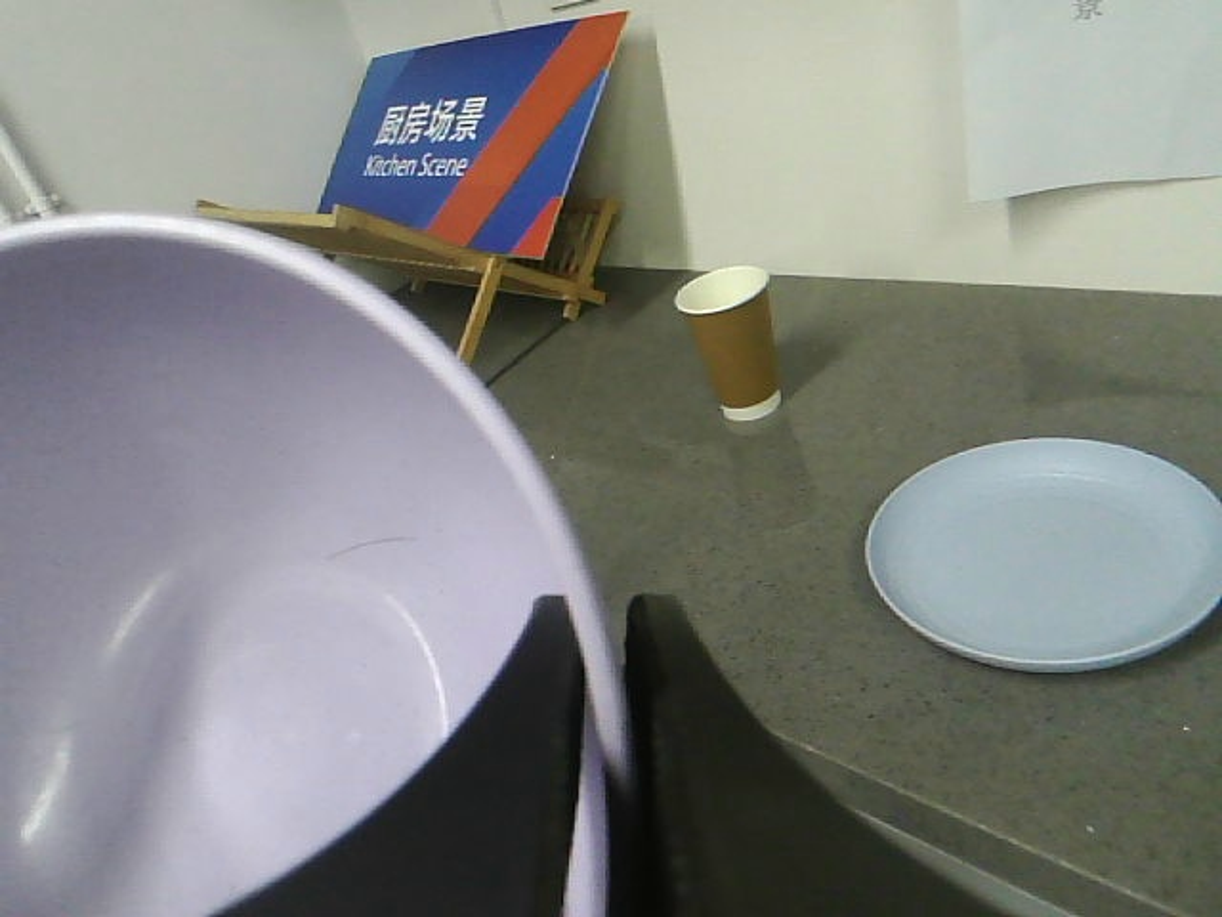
so where's the brown paper cup relative to the camera? x, y, z please, in centimeters, axes x forward, y right, z up. Answer: 89.0, 12.3, 7.4
